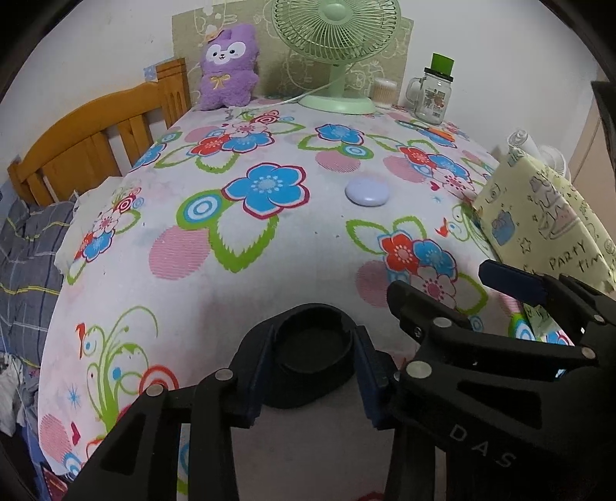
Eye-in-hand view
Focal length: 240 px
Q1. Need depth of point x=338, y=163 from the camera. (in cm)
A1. 25.2 cm

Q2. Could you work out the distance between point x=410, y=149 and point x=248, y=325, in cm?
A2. 33.6 cm

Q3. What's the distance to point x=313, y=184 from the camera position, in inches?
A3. 8.8 in

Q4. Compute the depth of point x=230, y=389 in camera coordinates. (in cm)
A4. 7.1 cm

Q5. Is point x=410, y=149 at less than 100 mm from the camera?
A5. no

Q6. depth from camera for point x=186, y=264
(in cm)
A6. 15.9 cm

